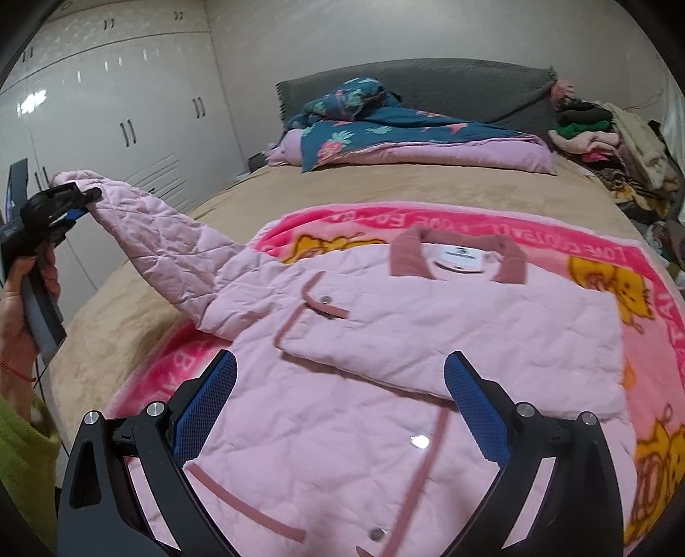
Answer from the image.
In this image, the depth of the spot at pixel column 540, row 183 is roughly 73 centimetres.
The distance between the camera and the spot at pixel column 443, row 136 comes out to 101 centimetres.
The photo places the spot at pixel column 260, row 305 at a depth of 38 centimetres.
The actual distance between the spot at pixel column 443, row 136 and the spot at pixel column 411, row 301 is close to 106 centimetres.
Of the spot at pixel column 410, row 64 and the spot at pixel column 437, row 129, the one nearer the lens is the spot at pixel column 437, row 129.
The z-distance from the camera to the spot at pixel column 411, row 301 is 32 centimetres.
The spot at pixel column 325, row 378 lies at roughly 28 centimetres from the camera.
